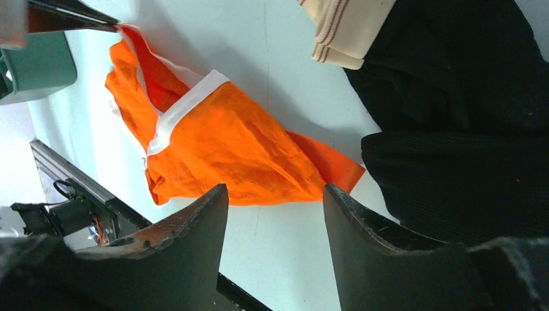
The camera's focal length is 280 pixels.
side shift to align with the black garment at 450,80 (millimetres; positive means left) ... -91
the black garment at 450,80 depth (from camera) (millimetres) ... 144
